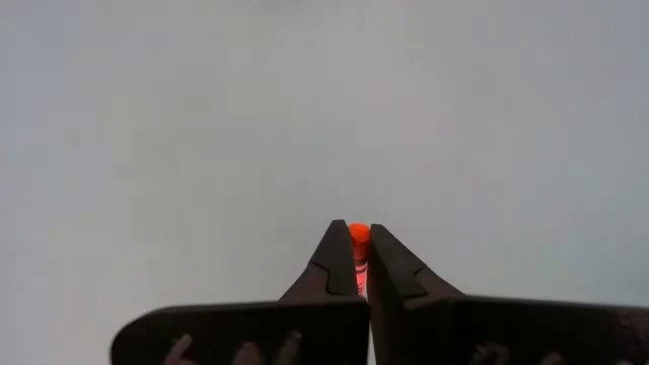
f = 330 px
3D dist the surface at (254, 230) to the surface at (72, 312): 12.4 centimeters
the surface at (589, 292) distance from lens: 19.1 centimeters
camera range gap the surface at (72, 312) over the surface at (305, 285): 13.3 centimeters
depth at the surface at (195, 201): 19.3 centimeters
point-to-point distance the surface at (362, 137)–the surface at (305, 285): 13.3 centimeters
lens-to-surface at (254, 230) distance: 19.3 centimeters
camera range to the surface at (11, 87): 18.9 centimeters
